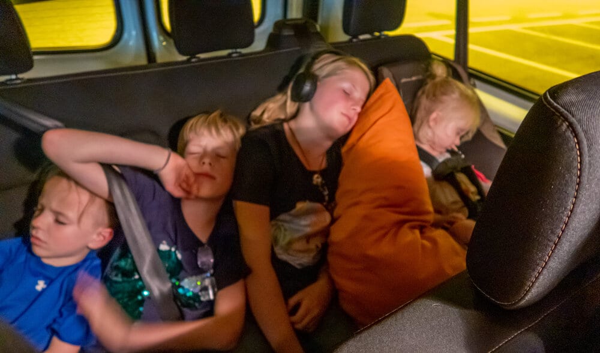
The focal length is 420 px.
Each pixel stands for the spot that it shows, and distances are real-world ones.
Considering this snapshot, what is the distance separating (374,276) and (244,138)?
0.58 metres

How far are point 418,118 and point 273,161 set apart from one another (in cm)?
78

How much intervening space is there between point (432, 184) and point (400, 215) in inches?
16.9

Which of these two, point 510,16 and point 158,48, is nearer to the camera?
point 158,48

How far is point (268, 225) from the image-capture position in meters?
1.24

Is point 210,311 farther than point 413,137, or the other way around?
point 413,137

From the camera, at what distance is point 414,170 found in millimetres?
1377

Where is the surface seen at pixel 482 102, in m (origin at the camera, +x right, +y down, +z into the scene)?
(0.88, -0.36, 2.03)

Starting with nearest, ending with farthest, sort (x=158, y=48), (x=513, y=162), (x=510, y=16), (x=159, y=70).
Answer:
(x=513, y=162) < (x=159, y=70) < (x=158, y=48) < (x=510, y=16)

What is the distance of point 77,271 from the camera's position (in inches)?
46.3

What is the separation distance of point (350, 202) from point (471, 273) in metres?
0.56

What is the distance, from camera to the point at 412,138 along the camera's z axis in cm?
150

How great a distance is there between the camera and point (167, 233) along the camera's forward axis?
4.20 ft

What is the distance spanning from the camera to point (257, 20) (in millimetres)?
2322

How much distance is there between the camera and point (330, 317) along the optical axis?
131cm

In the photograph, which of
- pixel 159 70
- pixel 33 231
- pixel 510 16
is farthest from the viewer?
pixel 510 16

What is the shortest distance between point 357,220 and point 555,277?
0.61 meters

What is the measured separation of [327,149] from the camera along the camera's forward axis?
1.43m

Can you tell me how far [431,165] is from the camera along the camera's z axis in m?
1.67

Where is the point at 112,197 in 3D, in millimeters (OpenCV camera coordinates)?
(-534, 61, 1188)

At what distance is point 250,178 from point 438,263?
59 centimetres

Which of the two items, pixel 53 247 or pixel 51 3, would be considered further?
pixel 51 3

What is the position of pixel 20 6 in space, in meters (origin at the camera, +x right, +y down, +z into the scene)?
(-1.91, -1.16, 2.85)
